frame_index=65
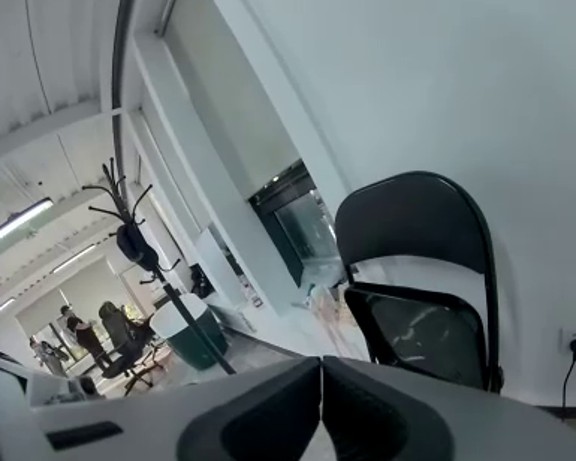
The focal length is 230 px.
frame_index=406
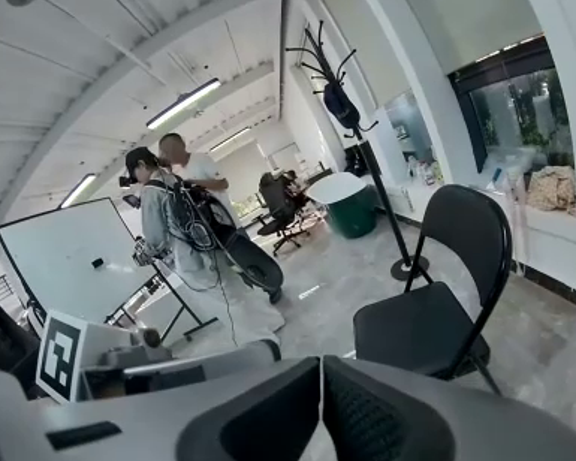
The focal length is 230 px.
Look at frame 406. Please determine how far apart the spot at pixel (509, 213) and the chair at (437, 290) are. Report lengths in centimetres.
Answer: 62.4 centimetres
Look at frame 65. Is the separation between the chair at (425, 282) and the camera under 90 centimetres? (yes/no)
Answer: yes
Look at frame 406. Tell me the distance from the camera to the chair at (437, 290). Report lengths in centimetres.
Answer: 72.4 centimetres
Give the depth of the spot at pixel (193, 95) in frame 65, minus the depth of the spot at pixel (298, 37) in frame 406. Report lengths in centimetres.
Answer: -126.0 centimetres
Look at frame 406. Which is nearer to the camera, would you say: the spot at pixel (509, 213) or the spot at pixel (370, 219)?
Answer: the spot at pixel (509, 213)
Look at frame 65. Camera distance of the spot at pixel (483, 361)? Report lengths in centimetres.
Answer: 33.9 centimetres
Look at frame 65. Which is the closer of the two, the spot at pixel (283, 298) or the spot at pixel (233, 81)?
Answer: the spot at pixel (233, 81)
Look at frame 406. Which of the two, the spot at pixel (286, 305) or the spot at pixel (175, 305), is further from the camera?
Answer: the spot at pixel (175, 305)
